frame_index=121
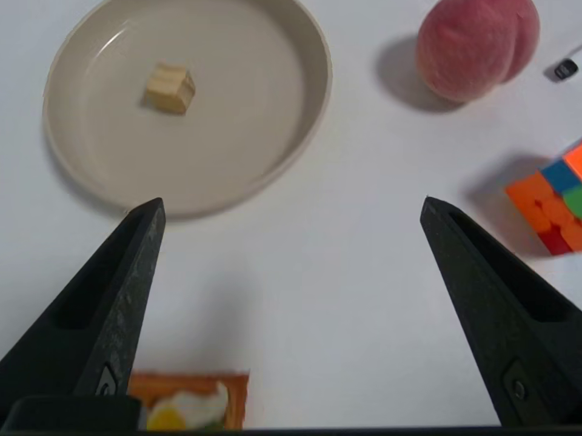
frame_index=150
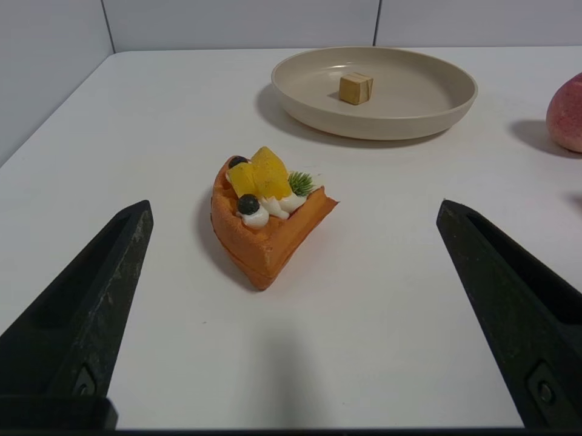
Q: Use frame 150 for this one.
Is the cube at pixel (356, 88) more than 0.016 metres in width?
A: Yes
